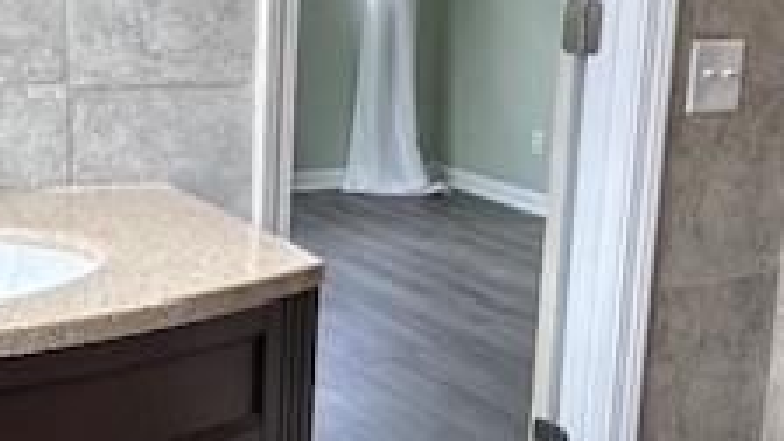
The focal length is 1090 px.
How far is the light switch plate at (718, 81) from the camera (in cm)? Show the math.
Edge pixels: (715, 37), (715, 115)
Physical span ≈ 12.9 cm
Span in the image = 115 - 37 = 78 px
Distance from the camera = focal length × physical span / span in the image = 1090 × 12.9 / 78 = 180.3 cm
